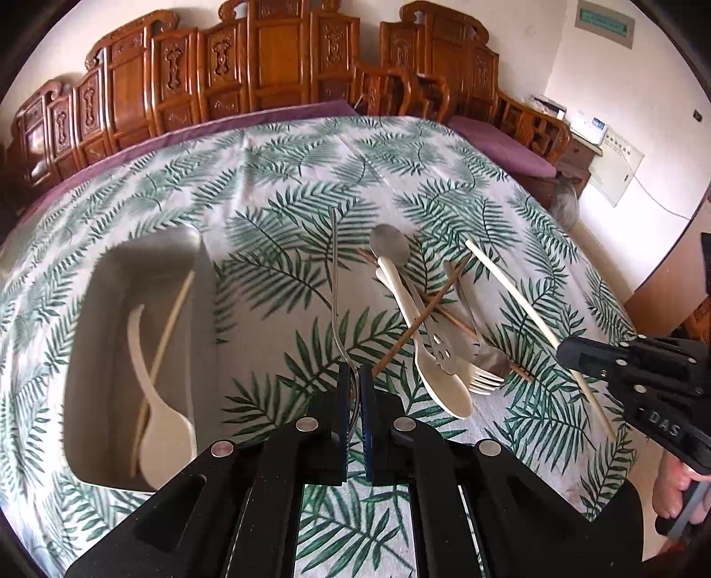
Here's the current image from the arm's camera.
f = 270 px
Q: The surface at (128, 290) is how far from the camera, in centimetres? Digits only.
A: 21.1
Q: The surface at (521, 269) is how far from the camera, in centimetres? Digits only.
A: 28.7
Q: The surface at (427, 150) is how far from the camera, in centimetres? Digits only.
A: 45.8
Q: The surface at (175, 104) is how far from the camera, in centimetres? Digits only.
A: 74.6
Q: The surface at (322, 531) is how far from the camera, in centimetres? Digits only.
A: 12.9
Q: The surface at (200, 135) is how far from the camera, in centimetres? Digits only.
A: 73.8
